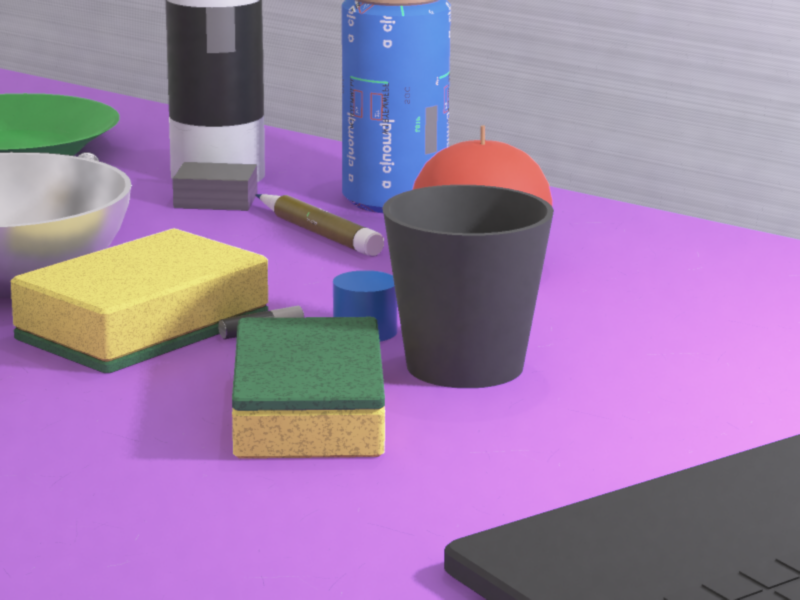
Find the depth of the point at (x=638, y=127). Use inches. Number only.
61
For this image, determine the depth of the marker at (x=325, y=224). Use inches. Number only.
47
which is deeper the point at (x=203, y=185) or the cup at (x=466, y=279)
point at (x=203, y=185)
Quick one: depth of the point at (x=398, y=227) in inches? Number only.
38
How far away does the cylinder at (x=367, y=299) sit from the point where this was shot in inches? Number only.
41
